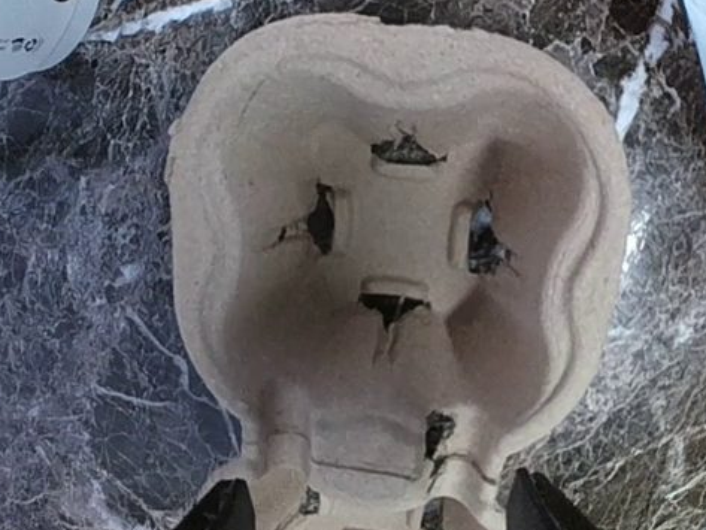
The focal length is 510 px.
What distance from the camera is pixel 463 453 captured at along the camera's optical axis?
0.125 m

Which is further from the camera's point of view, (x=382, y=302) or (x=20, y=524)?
(x=20, y=524)

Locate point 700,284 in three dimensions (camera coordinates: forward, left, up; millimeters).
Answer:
(141, -114, -8)

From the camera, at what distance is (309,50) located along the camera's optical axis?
0.098m

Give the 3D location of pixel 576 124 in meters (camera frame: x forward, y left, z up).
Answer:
(0.096, -0.046, 0.029)

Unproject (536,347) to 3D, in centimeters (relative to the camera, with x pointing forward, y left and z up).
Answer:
(12.0, -4.5, -2.1)

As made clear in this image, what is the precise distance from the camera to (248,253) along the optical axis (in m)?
0.123

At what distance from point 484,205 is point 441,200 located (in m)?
0.013

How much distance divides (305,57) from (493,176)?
6.8 cm

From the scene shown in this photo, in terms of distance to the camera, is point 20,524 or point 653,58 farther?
point 20,524

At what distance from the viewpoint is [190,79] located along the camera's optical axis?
0.149 metres

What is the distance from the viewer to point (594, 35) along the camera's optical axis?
0.413ft

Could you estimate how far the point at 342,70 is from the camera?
0.101 m

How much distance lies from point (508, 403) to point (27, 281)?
0.187 m

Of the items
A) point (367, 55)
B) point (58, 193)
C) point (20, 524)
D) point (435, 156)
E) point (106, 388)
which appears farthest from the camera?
point (20, 524)

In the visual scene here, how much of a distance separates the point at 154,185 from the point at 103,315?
58 mm

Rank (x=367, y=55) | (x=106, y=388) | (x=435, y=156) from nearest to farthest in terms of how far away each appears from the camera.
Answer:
(x=367, y=55)
(x=435, y=156)
(x=106, y=388)

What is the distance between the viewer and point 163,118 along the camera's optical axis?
154mm

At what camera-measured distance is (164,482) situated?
0.203 meters

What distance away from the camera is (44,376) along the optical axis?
0.198m

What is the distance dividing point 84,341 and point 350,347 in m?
0.116

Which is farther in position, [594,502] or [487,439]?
[594,502]

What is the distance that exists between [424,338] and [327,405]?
0.118 ft
